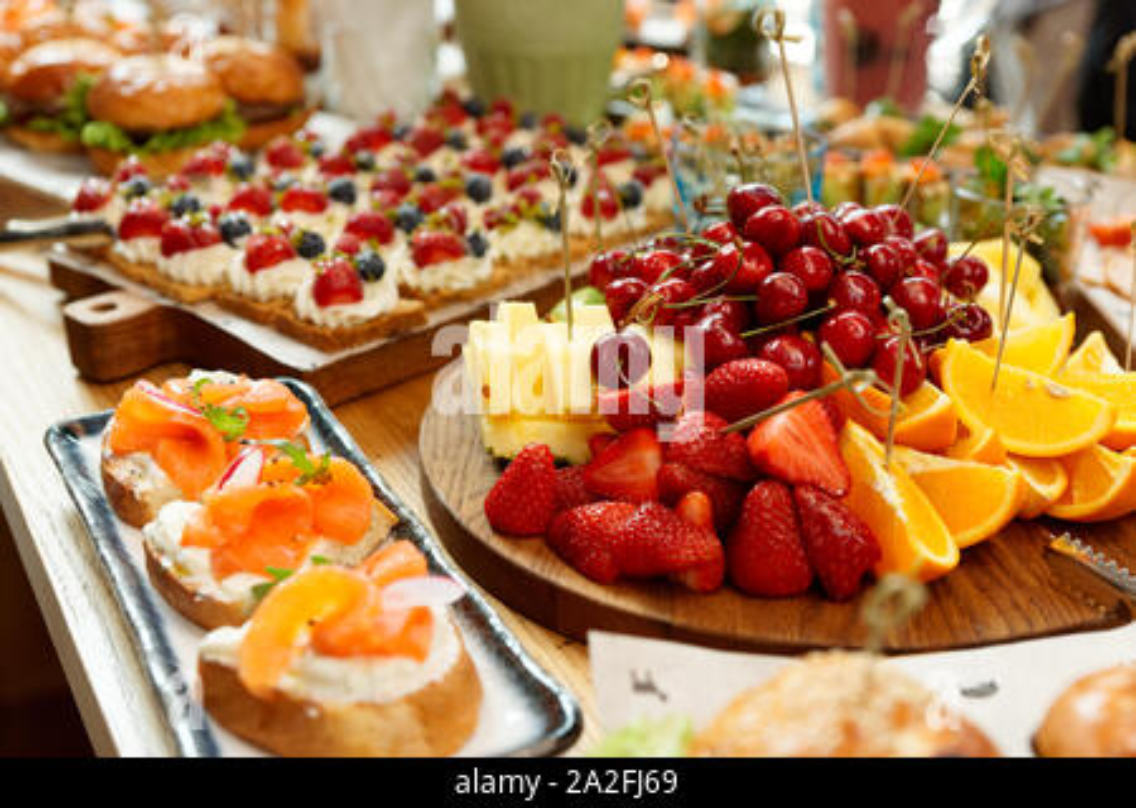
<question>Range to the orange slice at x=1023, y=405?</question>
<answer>74.2 cm</answer>
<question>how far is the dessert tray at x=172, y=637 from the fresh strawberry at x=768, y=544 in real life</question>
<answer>22.8 cm</answer>
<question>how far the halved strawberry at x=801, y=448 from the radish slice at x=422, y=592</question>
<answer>16.4 cm</answer>
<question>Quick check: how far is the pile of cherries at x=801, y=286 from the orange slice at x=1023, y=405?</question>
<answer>11.1 cm</answer>
